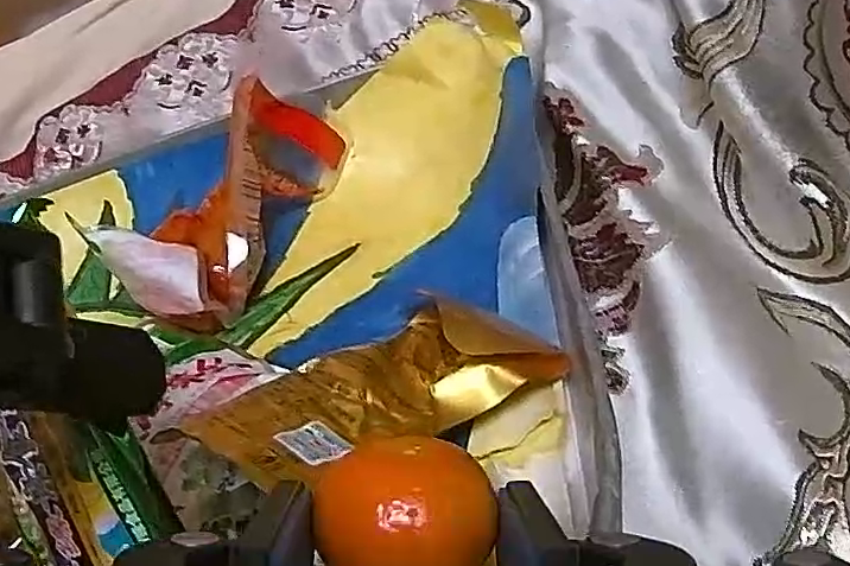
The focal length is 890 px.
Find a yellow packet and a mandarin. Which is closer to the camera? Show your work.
Yellow packet: pixel (456, 363), depth ~ 21.8 cm
Mandarin: pixel (404, 513), depth ~ 13.0 cm
Compare the depths: 13.0 < 21.8
Answer: mandarin
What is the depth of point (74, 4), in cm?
51.3
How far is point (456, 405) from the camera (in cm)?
21.3
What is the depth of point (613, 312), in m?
0.23
